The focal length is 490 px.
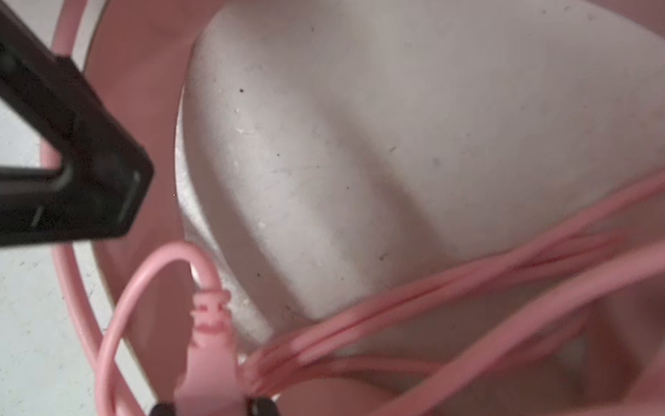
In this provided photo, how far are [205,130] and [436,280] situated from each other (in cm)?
8.2

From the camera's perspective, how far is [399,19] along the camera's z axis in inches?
5.49

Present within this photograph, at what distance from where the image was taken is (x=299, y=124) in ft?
0.484

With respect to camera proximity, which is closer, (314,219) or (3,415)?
(314,219)

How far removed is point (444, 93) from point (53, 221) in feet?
0.356

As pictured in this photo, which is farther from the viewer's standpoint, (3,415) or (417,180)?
(3,415)

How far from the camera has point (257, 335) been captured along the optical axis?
0.167 meters

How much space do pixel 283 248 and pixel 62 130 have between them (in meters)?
0.092

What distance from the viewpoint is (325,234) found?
0.157 meters

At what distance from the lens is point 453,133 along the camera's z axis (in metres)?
0.148

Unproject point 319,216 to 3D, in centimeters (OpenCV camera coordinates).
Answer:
(-0.5, 0.2, 15.6)

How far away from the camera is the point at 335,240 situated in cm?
15.8

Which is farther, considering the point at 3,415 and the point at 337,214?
the point at 3,415

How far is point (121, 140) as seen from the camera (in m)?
0.082

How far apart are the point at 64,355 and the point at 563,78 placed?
0.599 ft

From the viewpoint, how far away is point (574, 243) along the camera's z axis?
156 mm

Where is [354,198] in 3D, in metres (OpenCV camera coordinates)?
(0.005, -0.003, 0.154)

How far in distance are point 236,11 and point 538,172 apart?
95 millimetres

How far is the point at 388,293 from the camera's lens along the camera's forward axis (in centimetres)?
16.2

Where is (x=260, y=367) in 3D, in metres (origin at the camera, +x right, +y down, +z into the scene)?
(-0.024, 0.048, 0.163)

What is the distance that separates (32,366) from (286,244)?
0.111m
